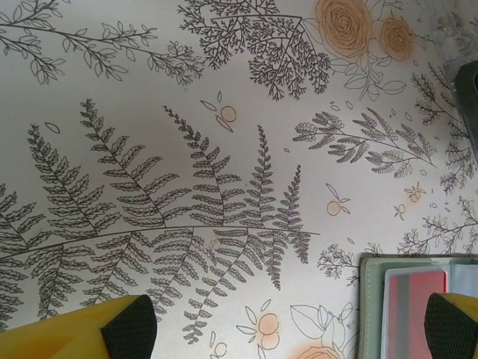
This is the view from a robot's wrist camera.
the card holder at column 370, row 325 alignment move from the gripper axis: Right by 5 centimeters and down by 8 centimeters
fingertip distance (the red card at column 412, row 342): 14 centimeters
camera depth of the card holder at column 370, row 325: 19 centimeters
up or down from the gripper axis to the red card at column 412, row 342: Down
